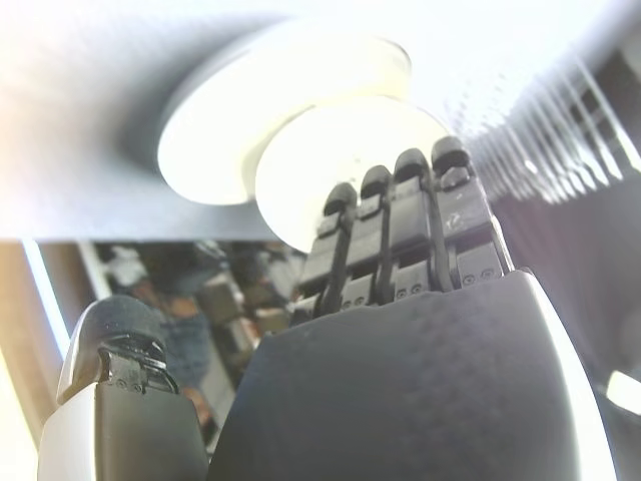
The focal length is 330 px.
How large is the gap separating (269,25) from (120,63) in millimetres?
81

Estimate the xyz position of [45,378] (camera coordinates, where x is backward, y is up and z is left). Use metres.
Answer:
(-0.448, -0.171, 0.413)

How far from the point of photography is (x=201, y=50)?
180 mm

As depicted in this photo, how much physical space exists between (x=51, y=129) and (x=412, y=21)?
0.24m

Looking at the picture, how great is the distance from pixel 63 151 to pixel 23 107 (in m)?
0.04

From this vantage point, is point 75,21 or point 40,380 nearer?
point 75,21

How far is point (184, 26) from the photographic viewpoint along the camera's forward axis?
16.2 centimetres

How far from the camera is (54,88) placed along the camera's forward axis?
0.16 meters

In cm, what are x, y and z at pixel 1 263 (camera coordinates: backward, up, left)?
(-45.5, -1.1, 48.4)

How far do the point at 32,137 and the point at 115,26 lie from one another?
0.290ft

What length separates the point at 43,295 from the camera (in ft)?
1.60

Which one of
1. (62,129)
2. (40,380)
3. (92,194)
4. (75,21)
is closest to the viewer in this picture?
(75,21)

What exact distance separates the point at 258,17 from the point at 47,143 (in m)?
0.14

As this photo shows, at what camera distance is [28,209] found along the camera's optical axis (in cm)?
23.7

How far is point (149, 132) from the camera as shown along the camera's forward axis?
0.22 meters

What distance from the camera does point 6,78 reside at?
0.14 metres

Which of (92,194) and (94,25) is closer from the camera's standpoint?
(94,25)

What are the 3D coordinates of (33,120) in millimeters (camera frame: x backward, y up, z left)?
(-171, 72, 165)

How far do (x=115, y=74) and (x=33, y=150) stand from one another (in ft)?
0.25

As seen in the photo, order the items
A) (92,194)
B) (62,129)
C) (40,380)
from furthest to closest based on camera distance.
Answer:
(40,380), (92,194), (62,129)

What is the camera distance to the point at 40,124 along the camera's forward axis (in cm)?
17.6

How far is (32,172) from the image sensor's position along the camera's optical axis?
0.675ft
